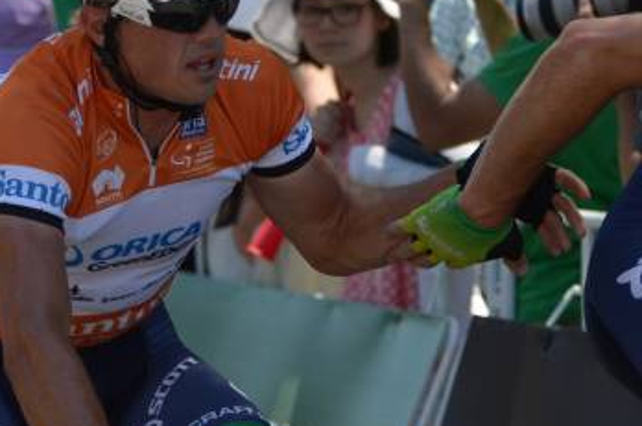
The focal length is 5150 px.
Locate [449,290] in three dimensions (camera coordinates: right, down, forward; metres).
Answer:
(0.38, 0.23, 15.16)

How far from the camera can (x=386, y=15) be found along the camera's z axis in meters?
16.3

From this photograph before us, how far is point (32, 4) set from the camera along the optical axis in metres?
19.3

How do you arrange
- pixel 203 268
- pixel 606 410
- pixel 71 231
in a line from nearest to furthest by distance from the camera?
pixel 71 231 → pixel 606 410 → pixel 203 268

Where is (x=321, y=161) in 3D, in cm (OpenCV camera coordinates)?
(0, -11, 1113)

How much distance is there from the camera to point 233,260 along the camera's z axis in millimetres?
17781

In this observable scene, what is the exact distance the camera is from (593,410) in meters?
13.2

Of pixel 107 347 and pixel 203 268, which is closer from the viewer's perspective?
pixel 107 347

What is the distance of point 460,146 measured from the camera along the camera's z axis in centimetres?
1501

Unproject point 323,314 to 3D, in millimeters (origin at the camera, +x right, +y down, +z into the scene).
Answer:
(8, 298, 15118)

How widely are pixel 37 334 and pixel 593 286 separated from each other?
3.81ft

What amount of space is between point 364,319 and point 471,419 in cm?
95

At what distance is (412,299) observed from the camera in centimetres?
1588

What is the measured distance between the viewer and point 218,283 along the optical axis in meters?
16.2

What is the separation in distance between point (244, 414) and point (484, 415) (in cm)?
326

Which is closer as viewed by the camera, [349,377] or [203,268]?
[349,377]

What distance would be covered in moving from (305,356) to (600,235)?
5.07 meters

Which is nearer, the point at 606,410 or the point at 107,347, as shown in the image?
the point at 107,347

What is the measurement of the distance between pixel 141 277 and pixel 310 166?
1.59ft

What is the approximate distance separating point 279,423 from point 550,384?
1779 mm

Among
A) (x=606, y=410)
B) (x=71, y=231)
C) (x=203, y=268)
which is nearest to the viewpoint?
(x=71, y=231)

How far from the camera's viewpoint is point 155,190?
10491 mm

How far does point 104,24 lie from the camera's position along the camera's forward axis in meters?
10.2
